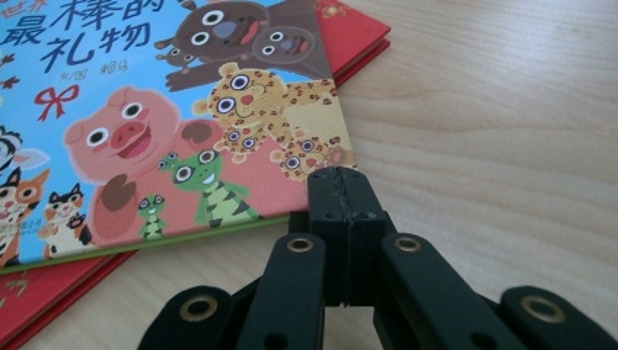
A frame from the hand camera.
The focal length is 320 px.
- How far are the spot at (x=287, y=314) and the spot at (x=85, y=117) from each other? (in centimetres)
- Measured point to point, the spot at (x=287, y=314) and the spot at (x=85, y=117) are 14.7 centimetres apart.
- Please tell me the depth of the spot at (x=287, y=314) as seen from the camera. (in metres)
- From the lens, the spot at (x=287, y=314) is about 0.048 metres away.
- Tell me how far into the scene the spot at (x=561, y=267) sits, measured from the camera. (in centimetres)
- Looking through the camera, the spot at (x=561, y=267) is about 10.8 centimetres away.
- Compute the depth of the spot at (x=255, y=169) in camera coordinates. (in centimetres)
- From the lens, the spot at (x=255, y=169) is about 12.4 centimetres away.
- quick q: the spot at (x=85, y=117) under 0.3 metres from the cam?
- yes
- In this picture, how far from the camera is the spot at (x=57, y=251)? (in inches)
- The spot at (x=57, y=251) has a depth from the camera of 4.7 inches.
